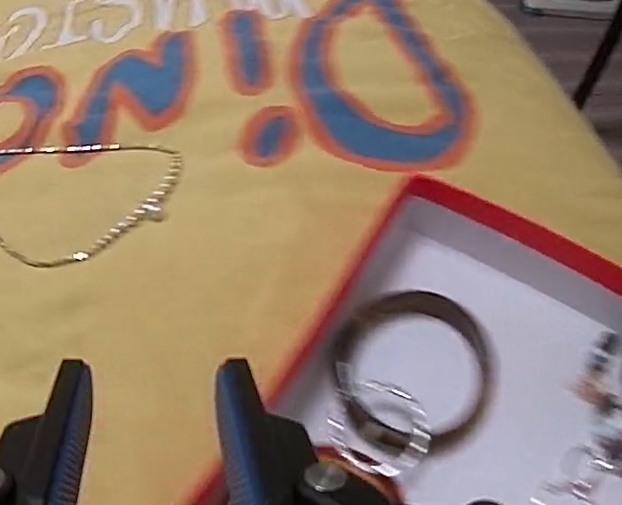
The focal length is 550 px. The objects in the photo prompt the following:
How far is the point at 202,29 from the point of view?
1.299ft

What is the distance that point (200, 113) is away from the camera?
0.331 metres

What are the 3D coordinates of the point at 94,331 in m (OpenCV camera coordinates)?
(-0.102, 0.039, 0.246)

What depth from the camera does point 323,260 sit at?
27.6 cm

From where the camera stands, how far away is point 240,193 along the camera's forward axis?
0.979ft

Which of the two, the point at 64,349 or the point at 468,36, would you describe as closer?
the point at 64,349

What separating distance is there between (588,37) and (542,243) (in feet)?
4.717

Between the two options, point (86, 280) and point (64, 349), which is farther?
point (86, 280)

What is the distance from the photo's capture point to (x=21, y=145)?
1.040ft

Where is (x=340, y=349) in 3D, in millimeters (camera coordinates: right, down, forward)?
(14, 42, 243)

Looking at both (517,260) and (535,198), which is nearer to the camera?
(517,260)

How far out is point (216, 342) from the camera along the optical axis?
0.812 ft

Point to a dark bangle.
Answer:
[416,300]

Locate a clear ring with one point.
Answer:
[376, 416]

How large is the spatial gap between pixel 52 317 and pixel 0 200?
0.096 metres

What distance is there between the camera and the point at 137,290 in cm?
26.1

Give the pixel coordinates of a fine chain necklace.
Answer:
(71, 201)

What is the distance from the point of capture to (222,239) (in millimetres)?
281

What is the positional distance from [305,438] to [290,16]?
1.280 ft

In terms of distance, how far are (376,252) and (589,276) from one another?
0.110m

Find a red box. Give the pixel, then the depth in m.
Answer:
[563, 255], 0.248 m
